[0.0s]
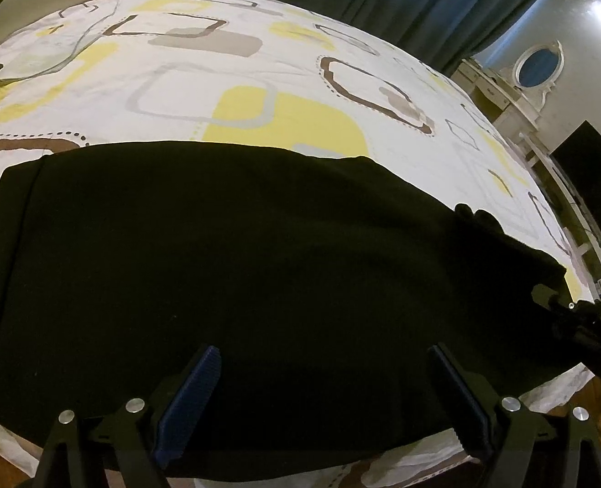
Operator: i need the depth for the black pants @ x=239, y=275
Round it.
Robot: about 15 cm
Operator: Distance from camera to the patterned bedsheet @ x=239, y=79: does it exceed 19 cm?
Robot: yes
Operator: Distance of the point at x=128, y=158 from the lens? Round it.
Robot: about 16 cm
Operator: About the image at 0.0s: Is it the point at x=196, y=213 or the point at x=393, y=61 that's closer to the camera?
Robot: the point at x=196, y=213
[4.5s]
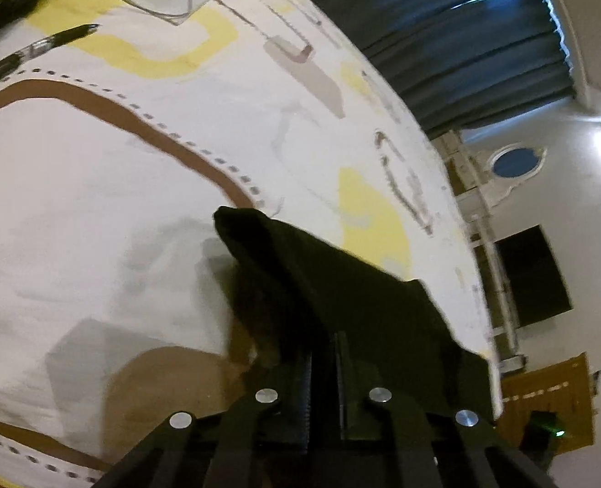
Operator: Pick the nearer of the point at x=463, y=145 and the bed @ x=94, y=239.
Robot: the bed @ x=94, y=239
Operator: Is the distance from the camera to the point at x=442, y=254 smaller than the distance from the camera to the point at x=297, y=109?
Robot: no
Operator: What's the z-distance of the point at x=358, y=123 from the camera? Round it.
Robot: about 50 cm
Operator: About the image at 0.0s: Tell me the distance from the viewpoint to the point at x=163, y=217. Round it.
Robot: about 15 cm
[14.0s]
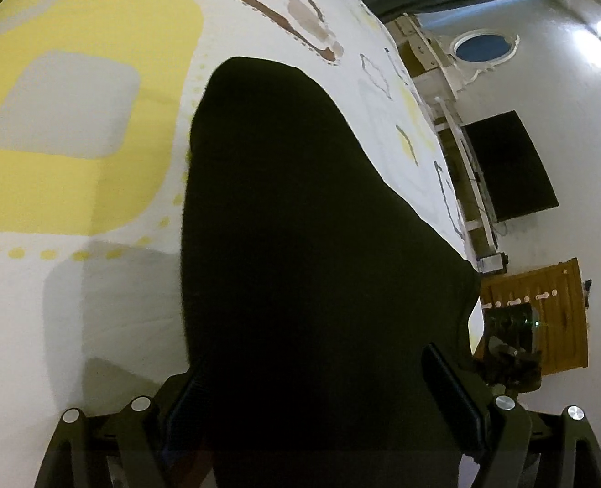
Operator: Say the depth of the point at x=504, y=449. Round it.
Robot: about 4 cm
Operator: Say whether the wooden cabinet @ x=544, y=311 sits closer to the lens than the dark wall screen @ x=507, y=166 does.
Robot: yes
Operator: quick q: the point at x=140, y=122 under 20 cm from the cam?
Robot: yes
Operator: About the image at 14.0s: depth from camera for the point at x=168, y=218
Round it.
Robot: about 10 cm
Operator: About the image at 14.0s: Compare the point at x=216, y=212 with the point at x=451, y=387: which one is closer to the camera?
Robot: the point at x=451, y=387
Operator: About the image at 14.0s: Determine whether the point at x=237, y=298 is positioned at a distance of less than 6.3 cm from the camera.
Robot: no
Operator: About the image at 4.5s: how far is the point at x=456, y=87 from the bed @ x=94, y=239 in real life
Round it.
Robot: about 359 cm
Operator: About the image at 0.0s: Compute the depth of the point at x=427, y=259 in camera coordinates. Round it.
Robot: about 21 cm
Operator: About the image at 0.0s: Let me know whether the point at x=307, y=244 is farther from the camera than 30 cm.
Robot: no
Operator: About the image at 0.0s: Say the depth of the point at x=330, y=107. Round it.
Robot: about 35 cm
